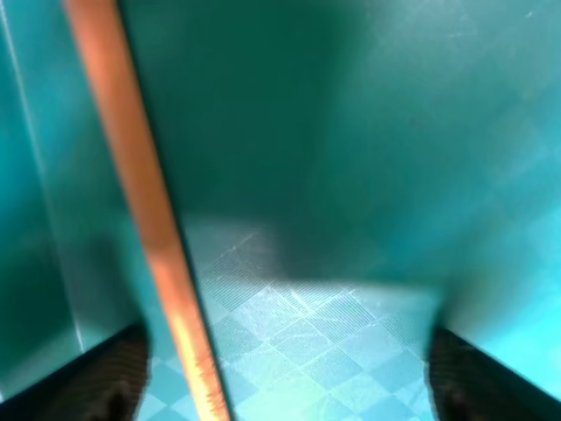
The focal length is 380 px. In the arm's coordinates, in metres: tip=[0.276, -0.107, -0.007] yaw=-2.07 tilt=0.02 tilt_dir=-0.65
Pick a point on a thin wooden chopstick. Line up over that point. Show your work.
Thin wooden chopstick: pixel (95, 19)
Going straight down, the gripper lands at: (286, 339)
Gap right in the picture: about -0.033 m
Gap up in the picture: about 0.073 m
Picture right, in the arm's axes = (cos(yaw), sin(yaw)) = (cos(-2.07), sin(-2.07)) = (-0.479, -0.878)
Picture up, in the arm's axes = (-sin(yaw), cos(yaw)) = (0.878, -0.479)
Move = gap right * picture right + gap up * picture up = -0.033 * (-0.479, -0.878) + 0.073 * (0.878, -0.479) = (0.080, -0.006) m
Goal = tip + move = (0.276, -0.107) + (0.080, -0.006) = (0.356, -0.113) m
Distance to move = sqrt(0.080^2 + (-0.006)^2) = 0.080 m
Lined up to begin with (within 0.02 m)? 0.080 >= 0.02, so no
